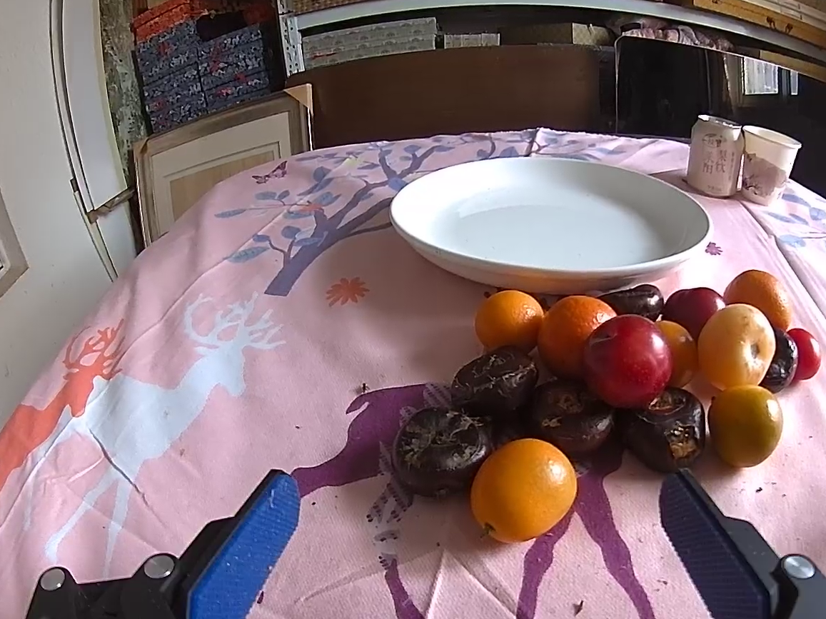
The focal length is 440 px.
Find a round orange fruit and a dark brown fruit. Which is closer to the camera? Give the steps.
Round orange fruit: at (525, 486), depth ≈ 14.5 cm
Dark brown fruit: at (664, 435), depth ≈ 17.0 cm
Compare the depths: 14.5 < 17.0
Closer: round orange fruit
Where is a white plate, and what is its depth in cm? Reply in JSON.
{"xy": [545, 225], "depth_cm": 35.8}
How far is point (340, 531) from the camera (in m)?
0.16
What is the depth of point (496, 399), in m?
0.18
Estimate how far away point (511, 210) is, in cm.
38.2
